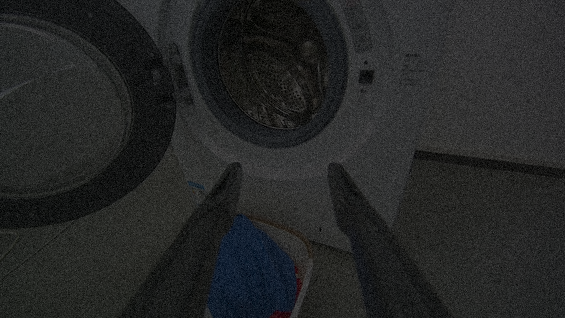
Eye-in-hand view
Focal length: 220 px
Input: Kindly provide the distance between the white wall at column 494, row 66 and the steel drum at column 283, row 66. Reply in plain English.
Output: It's about 72.1 cm.
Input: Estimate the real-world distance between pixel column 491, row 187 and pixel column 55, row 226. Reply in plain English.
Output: Somewhere around 162.9 cm.
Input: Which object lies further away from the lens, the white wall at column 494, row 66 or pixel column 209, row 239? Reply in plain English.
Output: I'd go with the white wall at column 494, row 66.
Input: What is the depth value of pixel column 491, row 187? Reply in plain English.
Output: Maybe 78.0 cm.
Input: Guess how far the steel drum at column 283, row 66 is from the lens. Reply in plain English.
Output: Approximately 78.4 cm.
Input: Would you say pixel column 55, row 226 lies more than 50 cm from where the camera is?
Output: yes
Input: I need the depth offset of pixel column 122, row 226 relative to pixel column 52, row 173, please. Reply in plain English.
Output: Around 36.7 cm deeper.
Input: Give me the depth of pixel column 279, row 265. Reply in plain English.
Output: Around 49.2 cm.
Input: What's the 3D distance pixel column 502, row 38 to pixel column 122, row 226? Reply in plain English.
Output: ~142.3 cm
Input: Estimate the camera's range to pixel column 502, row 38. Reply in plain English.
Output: Roughly 66.1 cm from the viewpoint.
